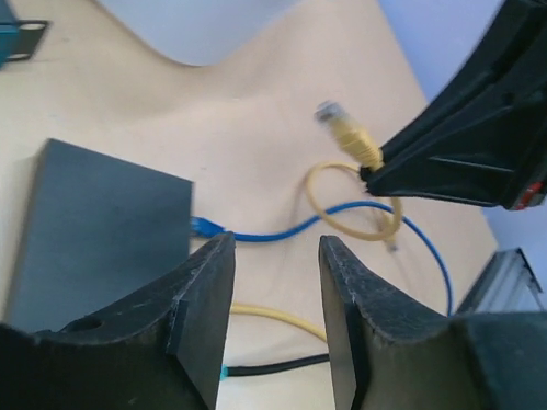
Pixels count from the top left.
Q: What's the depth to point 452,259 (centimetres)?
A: Maybe 59.8 cm.
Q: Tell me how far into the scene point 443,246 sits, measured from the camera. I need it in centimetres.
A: That's 59.3 cm.
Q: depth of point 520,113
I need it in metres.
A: The depth is 0.198 m.
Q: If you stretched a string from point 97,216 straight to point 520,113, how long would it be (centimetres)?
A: Somewhere around 23.7 cm.
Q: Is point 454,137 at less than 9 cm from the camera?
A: no
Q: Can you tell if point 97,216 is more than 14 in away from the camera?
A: no
